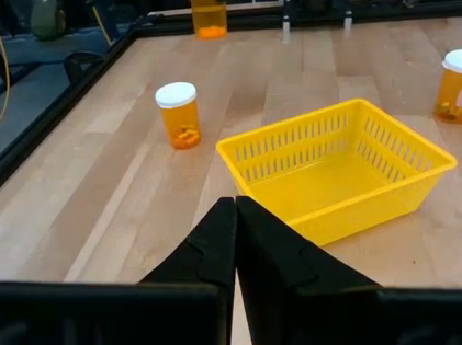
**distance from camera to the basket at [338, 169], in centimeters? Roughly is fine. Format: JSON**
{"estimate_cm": 34}

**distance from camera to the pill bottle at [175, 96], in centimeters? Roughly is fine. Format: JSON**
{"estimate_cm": 38}

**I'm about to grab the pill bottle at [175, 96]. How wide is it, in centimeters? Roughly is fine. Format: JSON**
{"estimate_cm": 4}

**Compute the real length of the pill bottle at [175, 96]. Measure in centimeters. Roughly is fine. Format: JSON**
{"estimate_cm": 7}

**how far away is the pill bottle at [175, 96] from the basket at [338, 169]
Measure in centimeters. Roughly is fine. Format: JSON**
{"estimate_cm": 18}

